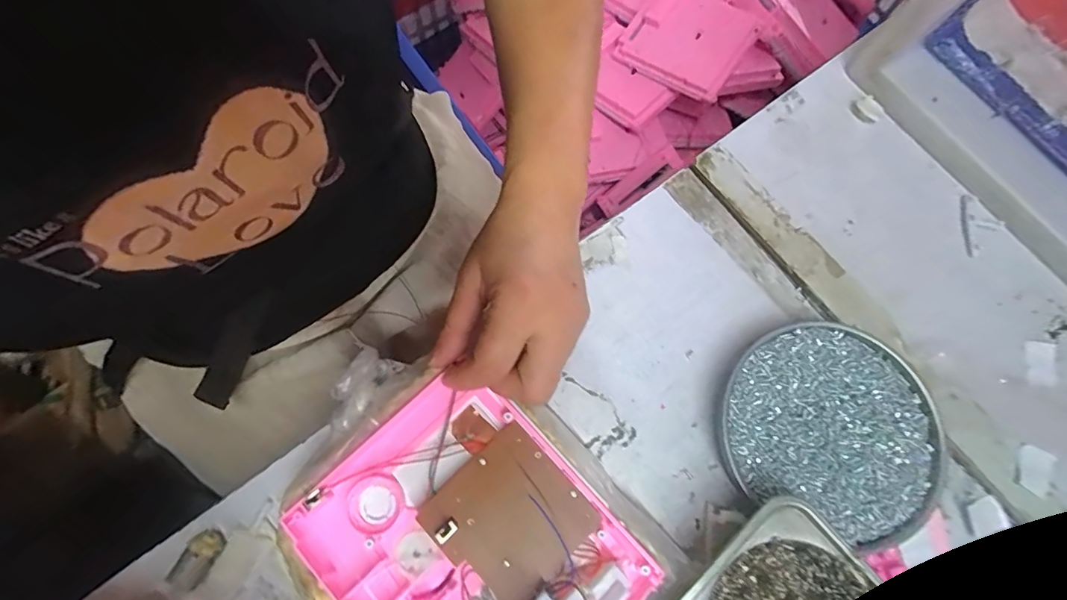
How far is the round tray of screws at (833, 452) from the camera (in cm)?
31.7
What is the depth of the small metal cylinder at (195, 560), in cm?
28.3
